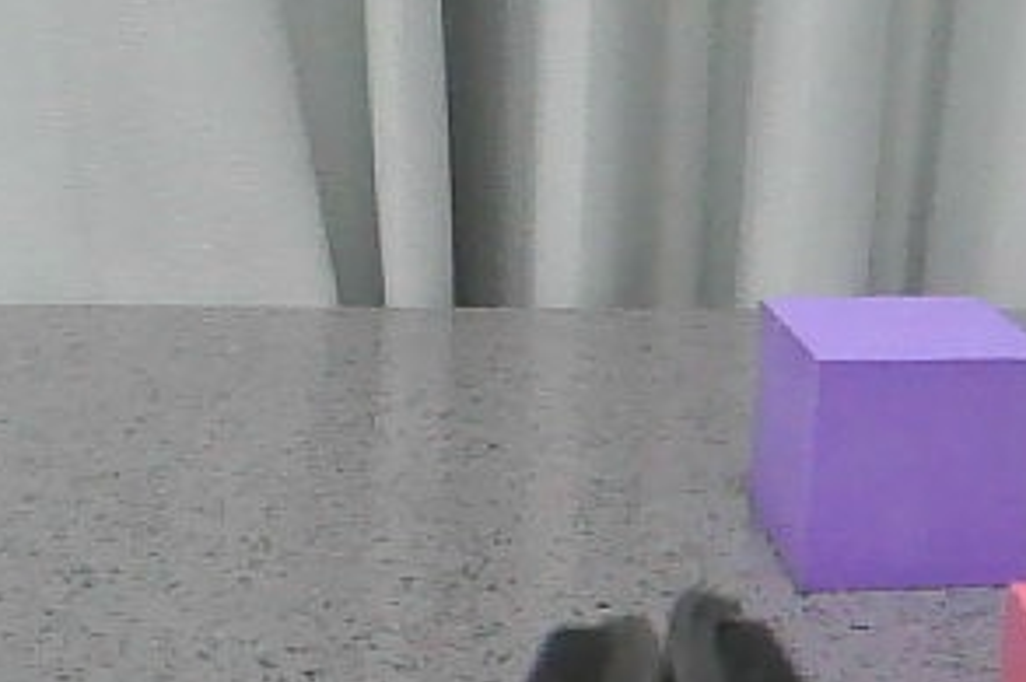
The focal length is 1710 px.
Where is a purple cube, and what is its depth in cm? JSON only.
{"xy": [905, 431], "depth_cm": 41.2}
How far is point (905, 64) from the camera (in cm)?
68.8
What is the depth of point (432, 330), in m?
0.632
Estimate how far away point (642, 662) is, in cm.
11.4
